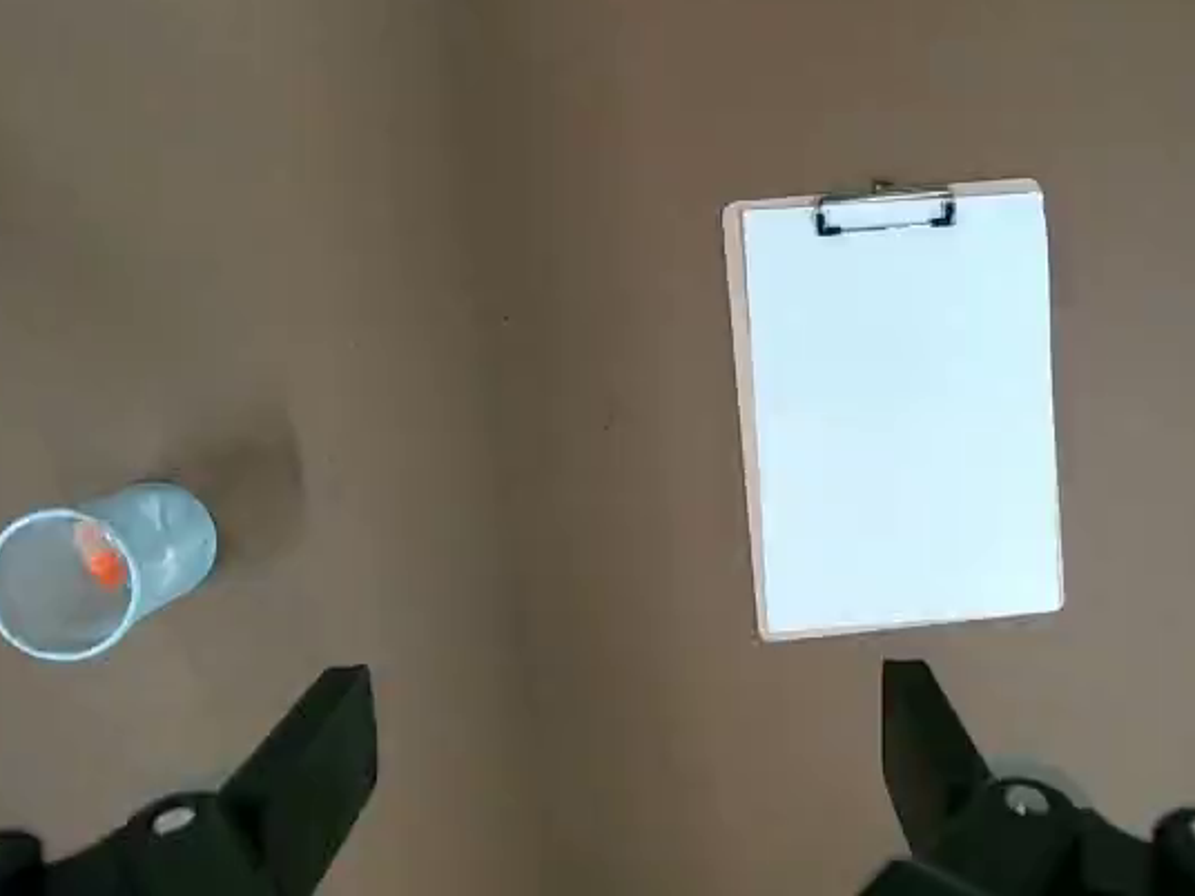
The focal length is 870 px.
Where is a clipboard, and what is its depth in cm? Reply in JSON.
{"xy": [890, 306], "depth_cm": 59.7}
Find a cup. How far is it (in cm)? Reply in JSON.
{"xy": [72, 573], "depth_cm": 54.2}
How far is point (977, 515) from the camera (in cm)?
60.8
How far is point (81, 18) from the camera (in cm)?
57.4
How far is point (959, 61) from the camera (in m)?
0.592
